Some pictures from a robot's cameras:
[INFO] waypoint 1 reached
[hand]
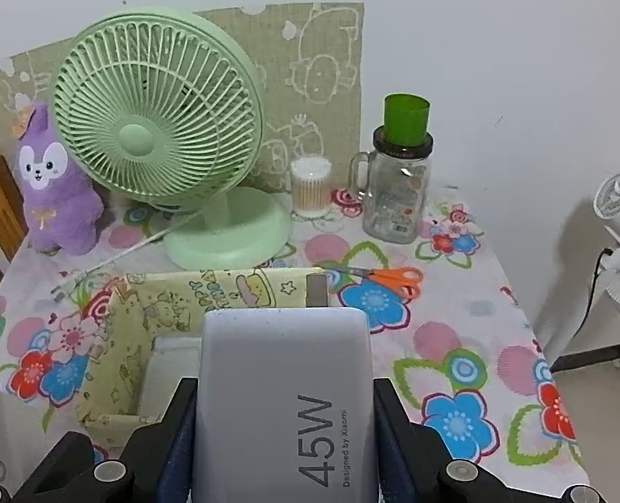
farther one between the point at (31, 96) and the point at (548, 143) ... point at (548, 143)
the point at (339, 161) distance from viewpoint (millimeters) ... 637
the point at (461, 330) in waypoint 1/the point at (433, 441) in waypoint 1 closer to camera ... point at (433, 441) in waypoint 1
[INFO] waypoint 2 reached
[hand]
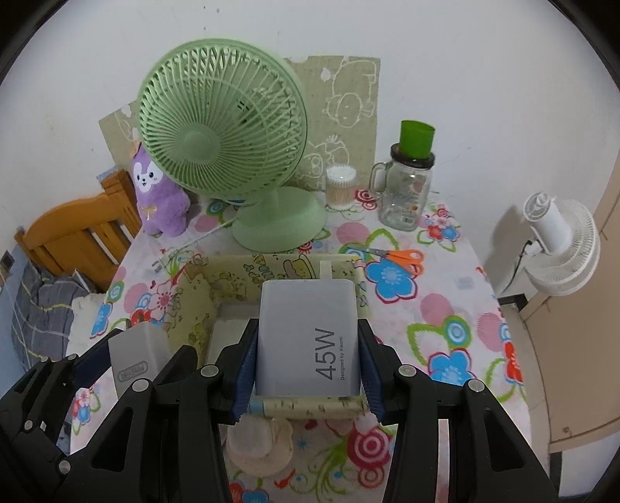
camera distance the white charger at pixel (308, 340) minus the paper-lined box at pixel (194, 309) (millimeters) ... -151
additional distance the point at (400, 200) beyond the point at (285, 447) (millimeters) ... 152
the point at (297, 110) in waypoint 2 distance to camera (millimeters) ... 194
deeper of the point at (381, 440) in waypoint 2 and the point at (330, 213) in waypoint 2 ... point at (330, 213) in waypoint 2
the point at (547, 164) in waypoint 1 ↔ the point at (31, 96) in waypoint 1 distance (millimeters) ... 845
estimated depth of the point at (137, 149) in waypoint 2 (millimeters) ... 350
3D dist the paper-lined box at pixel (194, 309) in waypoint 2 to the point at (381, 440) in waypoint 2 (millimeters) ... 259
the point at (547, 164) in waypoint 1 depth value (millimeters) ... 663
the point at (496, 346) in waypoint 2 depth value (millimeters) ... 246
